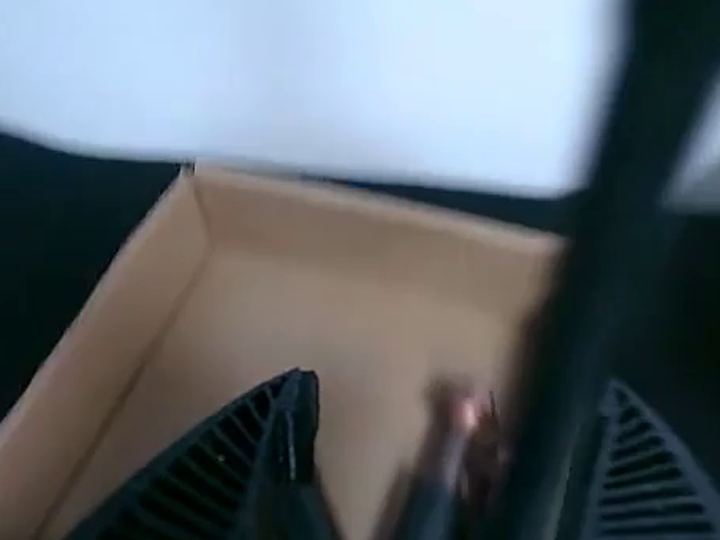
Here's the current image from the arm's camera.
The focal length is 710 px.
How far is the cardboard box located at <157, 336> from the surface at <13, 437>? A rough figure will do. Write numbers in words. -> seven centimetres
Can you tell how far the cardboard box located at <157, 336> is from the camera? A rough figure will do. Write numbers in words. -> twenty-seven centimetres
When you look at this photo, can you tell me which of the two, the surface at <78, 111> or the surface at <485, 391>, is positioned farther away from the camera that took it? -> the surface at <78, 111>
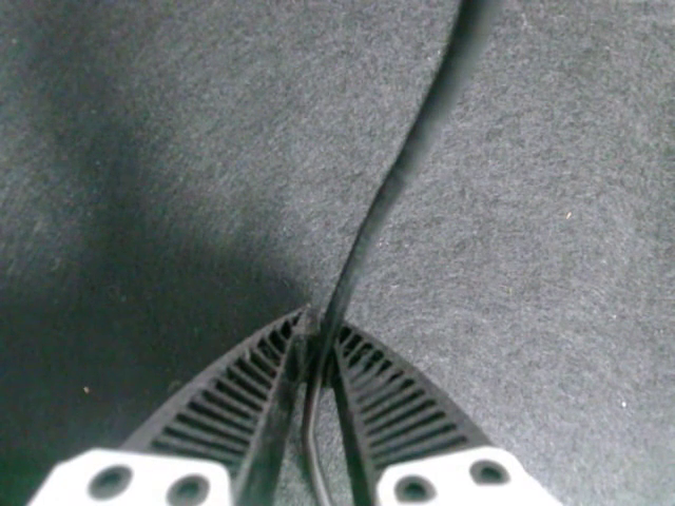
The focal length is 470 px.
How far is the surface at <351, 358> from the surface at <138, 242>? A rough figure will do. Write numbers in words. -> seven centimetres
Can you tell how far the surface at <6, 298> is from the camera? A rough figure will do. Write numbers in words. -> thirteen centimetres
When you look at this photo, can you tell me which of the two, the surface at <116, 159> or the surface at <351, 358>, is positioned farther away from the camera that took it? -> the surface at <116, 159>
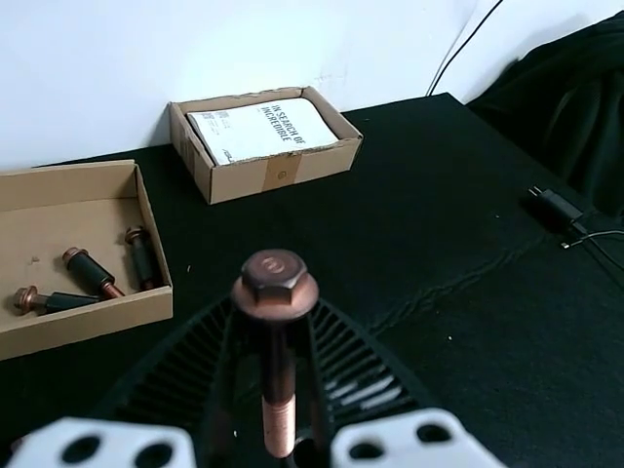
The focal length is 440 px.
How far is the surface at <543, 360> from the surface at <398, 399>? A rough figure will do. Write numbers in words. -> thirty-eight centimetres
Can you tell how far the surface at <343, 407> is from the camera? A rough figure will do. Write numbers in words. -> eight centimetres
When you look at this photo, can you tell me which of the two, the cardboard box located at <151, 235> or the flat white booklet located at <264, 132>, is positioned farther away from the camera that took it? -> the flat white booklet
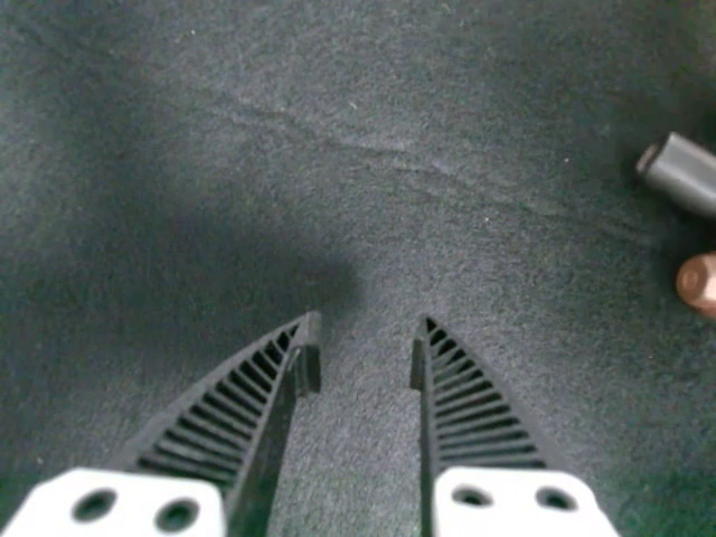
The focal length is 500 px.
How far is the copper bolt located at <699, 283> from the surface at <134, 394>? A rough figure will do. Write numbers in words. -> seventeen centimetres
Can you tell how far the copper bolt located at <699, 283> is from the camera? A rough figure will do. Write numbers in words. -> fifteen centimetres
